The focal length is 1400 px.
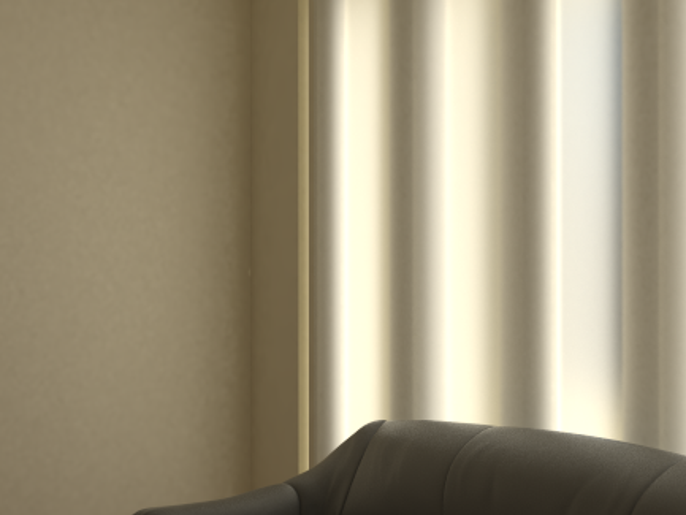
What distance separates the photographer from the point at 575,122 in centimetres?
417

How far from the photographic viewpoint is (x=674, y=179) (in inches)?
152

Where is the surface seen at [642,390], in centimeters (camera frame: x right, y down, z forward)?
(84, 37, 397)

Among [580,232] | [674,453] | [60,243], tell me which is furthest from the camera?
[60,243]

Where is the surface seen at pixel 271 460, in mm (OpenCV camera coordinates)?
(-283, 803, 5580)

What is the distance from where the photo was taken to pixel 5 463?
510cm

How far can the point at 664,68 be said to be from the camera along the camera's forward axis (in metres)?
3.89

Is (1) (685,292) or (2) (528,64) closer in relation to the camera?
(1) (685,292)

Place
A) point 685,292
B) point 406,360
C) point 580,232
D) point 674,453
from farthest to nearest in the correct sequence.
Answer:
point 406,360, point 580,232, point 685,292, point 674,453

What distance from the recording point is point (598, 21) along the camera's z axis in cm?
409

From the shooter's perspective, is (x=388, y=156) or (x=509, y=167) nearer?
(x=509, y=167)

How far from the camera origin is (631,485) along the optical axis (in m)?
3.53

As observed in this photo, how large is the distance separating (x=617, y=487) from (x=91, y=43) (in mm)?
2750

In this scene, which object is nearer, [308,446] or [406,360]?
[406,360]

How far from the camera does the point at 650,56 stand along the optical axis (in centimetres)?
393

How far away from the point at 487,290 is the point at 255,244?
1.43 m

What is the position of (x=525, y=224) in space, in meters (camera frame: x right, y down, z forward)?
(0.56, -0.10, 4.35)

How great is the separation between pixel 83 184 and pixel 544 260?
1.89m

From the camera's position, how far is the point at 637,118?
3.97 m

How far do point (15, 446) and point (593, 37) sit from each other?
8.37 ft

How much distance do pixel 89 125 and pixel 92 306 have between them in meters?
0.68

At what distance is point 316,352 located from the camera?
17.3ft

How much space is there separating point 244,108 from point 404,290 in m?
1.25
